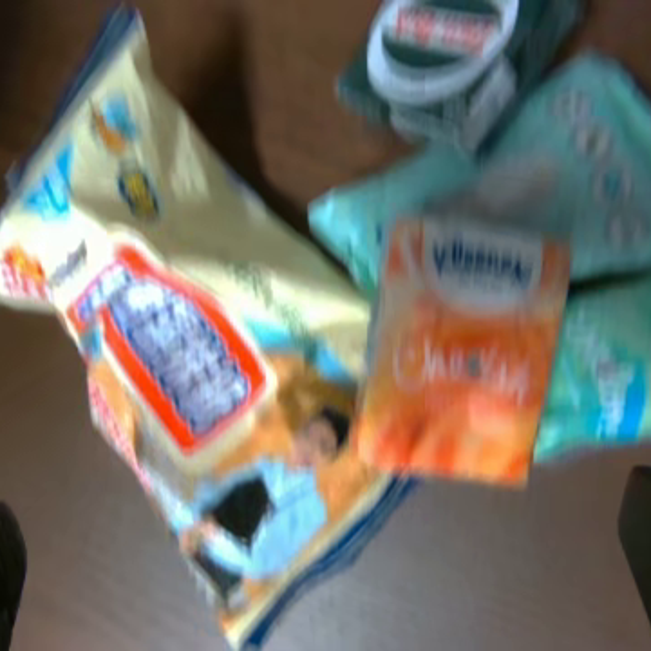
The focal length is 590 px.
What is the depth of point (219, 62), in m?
0.261
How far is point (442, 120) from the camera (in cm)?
19.1
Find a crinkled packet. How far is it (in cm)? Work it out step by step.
Pixel: (214, 319)
Endpoints: (36, 151), (360, 542)
Size in pixels = √((360 − 36)² + (542 − 151)²) = 508 px
Physical size ≈ 18.1 cm
Depth = focal length × physical size / size in pixels = 590 × 18.1 / 508 = 21.0 cm
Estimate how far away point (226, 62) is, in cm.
26.0
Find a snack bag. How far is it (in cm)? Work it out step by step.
Pixel: (476, 281)
Endpoints: (442, 473), (484, 227)
Size in pixels = √((484 − 442)² + (473 − 227)²) = 250 px
Physical size ≈ 7.2 cm
Depth = focal length × physical size / size in pixels = 590 × 7.2 / 250 = 17.0 cm
